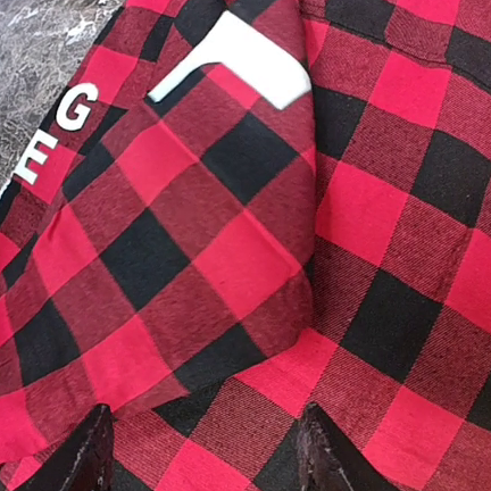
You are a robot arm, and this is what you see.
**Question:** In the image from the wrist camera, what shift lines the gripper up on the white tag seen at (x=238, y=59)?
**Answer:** 1.8 centimetres right; 8.2 centimetres up

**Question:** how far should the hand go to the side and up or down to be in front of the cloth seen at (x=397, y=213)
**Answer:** 9.1 centimetres right; 1.9 centimetres up

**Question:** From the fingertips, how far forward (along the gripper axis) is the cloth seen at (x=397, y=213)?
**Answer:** 9.5 centimetres

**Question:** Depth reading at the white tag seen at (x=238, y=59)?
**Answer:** 20.5 centimetres

